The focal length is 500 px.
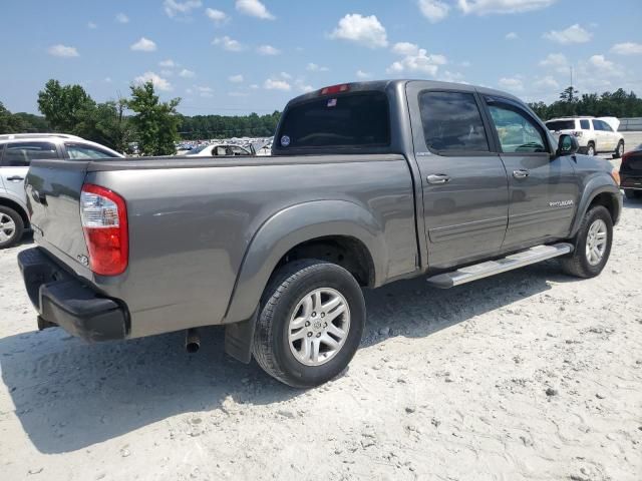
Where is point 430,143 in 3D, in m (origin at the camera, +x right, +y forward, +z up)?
(0.82, 3.73, 0.72)

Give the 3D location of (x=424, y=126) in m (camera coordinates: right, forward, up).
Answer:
(0.77, 3.73, 0.85)

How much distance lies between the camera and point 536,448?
255cm

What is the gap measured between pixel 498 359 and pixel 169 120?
38.5 metres

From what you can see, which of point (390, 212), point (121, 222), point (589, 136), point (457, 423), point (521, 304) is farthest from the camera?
point (589, 136)

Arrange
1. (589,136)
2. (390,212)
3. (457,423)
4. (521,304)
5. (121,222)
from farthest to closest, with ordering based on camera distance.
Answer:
(589,136), (521,304), (390,212), (457,423), (121,222)

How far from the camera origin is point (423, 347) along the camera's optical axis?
12.4 ft

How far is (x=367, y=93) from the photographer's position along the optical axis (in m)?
3.86

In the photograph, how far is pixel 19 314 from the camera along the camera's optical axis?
15.3 feet

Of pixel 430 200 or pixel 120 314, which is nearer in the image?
pixel 120 314

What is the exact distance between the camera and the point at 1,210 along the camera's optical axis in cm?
770

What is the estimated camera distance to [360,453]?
2.54 metres

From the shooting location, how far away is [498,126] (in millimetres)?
4371

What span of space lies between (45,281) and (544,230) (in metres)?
4.12

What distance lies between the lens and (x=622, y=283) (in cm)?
526

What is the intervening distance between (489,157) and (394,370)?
1.92m

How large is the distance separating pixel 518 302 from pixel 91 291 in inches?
148

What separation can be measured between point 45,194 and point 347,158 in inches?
71.8

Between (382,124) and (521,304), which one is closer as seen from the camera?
(382,124)

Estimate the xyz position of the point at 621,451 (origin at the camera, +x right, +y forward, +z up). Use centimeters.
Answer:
(150, 251, -105)

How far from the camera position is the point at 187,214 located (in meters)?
2.47

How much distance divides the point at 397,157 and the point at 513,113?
69.7 inches

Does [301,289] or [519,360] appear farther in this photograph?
[519,360]
